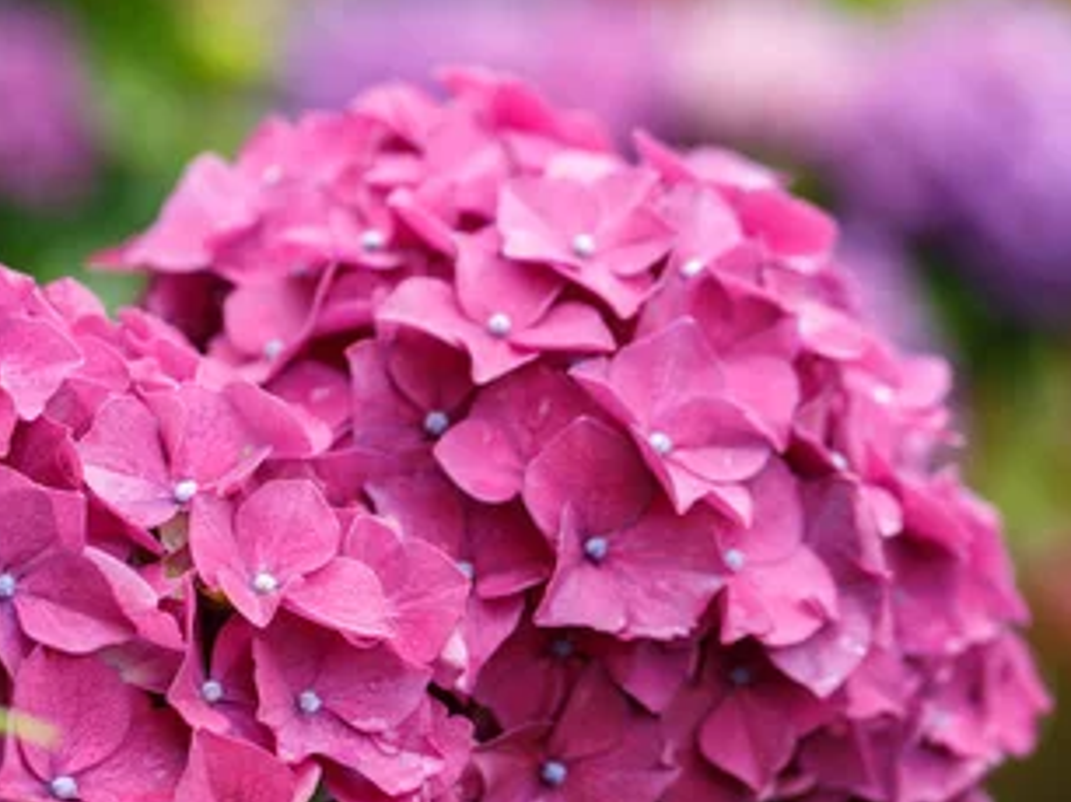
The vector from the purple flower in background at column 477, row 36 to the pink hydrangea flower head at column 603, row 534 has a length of ninety-eight centimetres.
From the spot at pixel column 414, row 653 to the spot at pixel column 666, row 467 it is five centimetres.
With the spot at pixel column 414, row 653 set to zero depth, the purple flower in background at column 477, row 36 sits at ninety-nine centimetres.
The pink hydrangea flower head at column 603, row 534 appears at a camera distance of fifty-seven centimetres.
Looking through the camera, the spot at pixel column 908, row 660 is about sixty centimetres away.
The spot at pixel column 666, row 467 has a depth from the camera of fifty-six centimetres.
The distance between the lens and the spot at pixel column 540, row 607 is fifty-six centimetres.
